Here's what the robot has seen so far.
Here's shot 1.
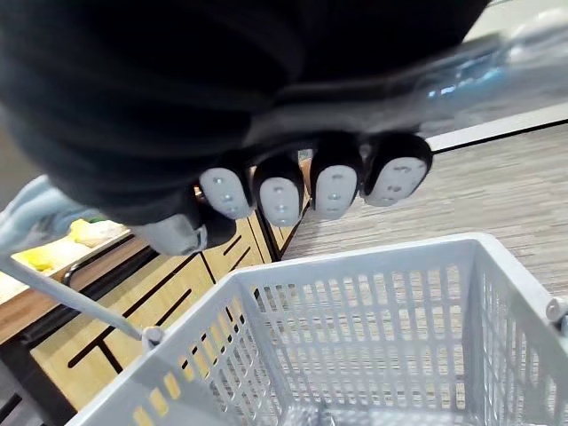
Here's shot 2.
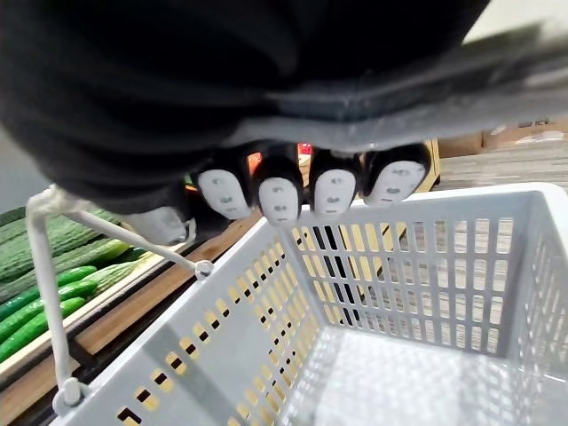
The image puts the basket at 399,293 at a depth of 28.7 centimeters.
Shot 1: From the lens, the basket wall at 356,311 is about 28.8 centimeters away.
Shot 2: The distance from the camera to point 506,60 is 4.3 centimeters.
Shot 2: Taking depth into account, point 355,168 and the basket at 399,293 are 25.0 centimeters apart.
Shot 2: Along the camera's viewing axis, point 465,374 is 26.4 centimeters out.
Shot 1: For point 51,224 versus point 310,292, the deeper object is point 310,292.
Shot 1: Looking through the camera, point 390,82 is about 6.0 centimeters away.
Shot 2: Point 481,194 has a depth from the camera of 20.7 centimeters.
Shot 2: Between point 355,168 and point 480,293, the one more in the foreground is point 355,168.
